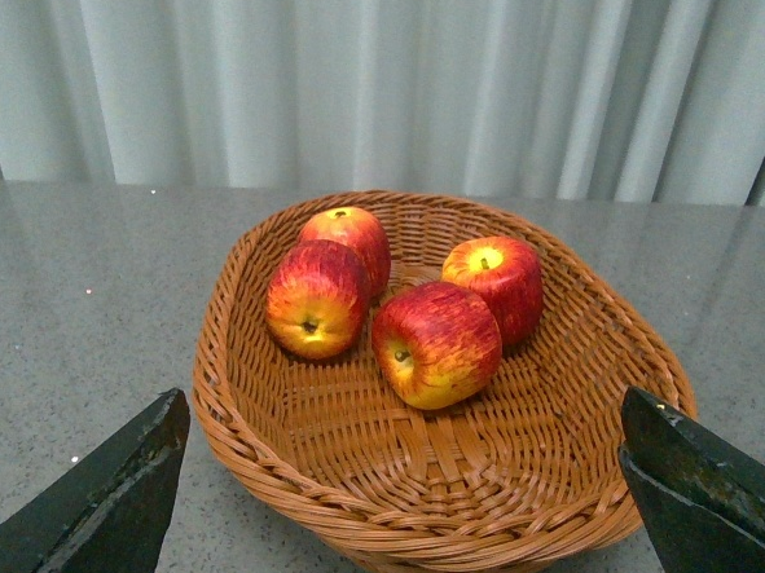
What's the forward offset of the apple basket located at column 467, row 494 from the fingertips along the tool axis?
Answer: For the fingertips to be even with the apple basket located at column 467, row 494, the arm must advance 8.6 centimeters.
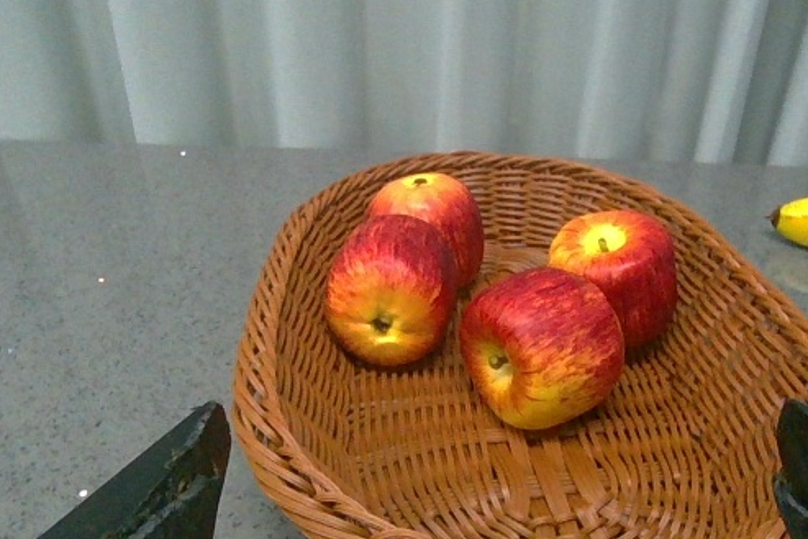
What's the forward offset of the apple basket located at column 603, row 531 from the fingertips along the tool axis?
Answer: For the fingertips to be even with the apple basket located at column 603, row 531, the arm must advance 8.7 centimeters.
